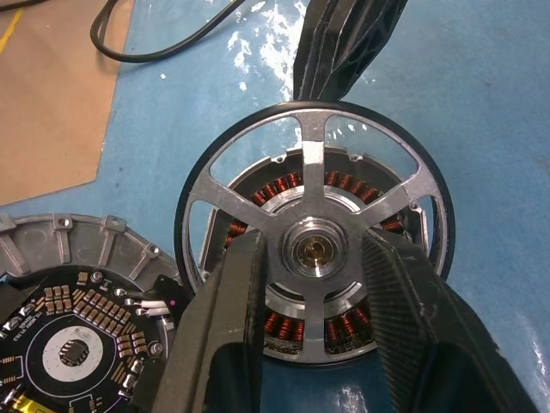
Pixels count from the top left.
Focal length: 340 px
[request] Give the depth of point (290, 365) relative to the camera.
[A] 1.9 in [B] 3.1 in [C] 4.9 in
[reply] [C]
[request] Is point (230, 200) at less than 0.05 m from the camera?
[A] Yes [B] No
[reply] [B]
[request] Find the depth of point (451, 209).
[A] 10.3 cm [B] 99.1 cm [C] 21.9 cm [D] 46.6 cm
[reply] [A]
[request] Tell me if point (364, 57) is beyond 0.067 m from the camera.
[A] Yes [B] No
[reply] [A]
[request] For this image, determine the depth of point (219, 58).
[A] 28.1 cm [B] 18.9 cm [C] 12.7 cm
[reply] [A]
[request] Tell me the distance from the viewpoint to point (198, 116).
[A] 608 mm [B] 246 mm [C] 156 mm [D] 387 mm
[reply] [B]
